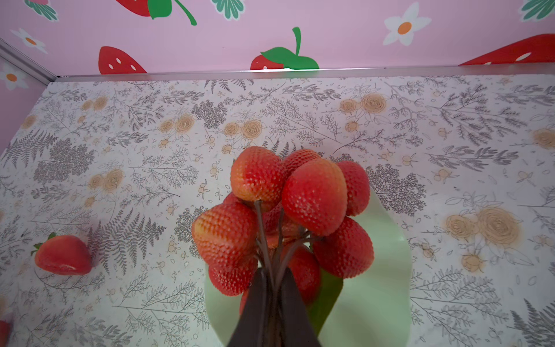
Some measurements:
**Question:** From where this photo was taken, how far away is the spot at (429, 239)? Round it. Spell it out.
**Answer:** twenty-five centimetres

**Question:** From where this photo was taken, how far away is the spot at (431, 173)? Round it. Spell it out.
**Answer:** twenty-eight centimetres

**Question:** From where this photo was taken, how far away is the spot at (460, 31)? Round it. Spell it out.
**Answer:** thirty centimetres

